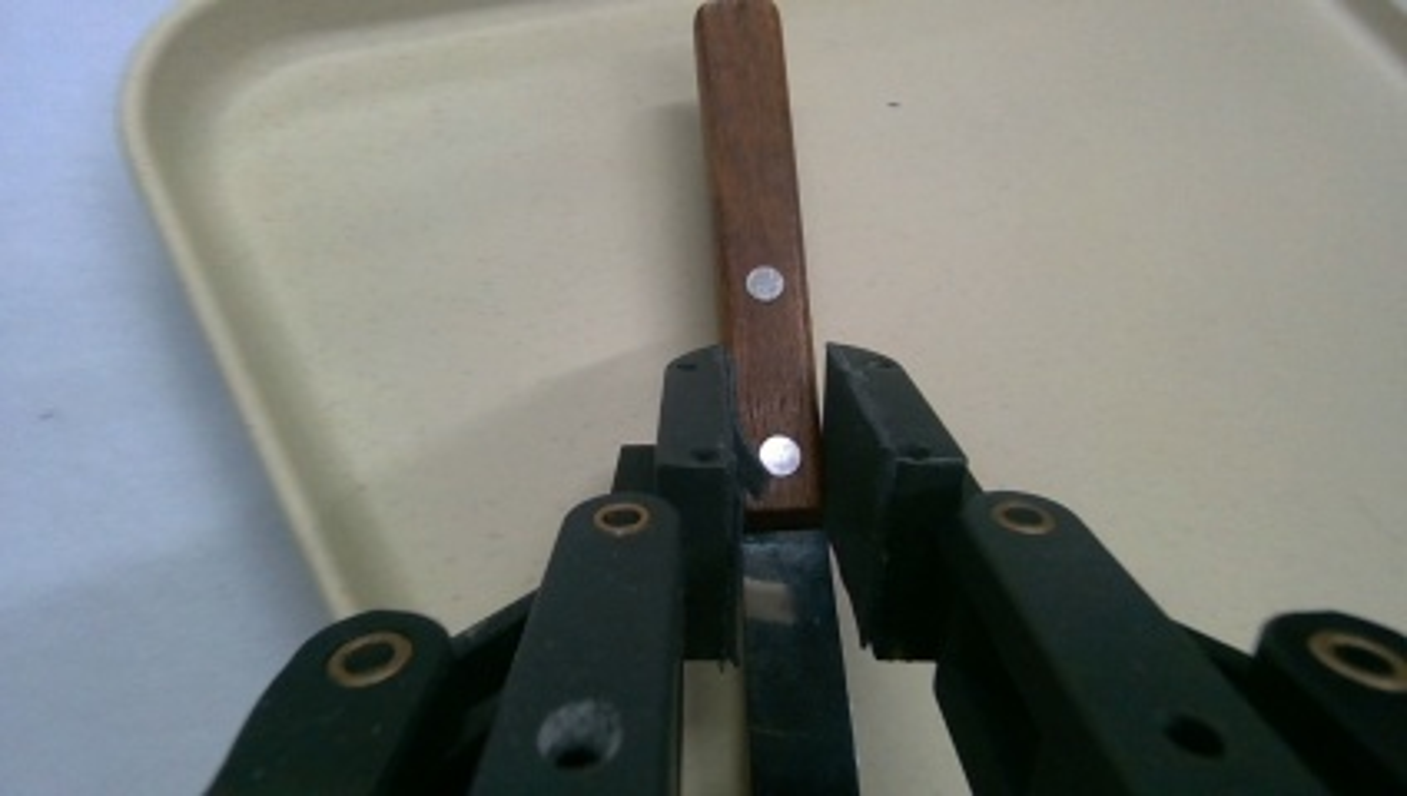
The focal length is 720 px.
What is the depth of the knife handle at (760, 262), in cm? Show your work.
True span ≈ 1.2 cm
Endpoints: (719, 267), (801, 259)
Span in pixels = √((801 - 719)² + (267 - 259)²) = 82 px
Distance from the camera = focal length × true span / span in pixels = 720 × 1.2 / 82 = 10.5 cm
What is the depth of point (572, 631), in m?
0.056
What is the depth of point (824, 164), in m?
0.155
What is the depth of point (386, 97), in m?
0.129
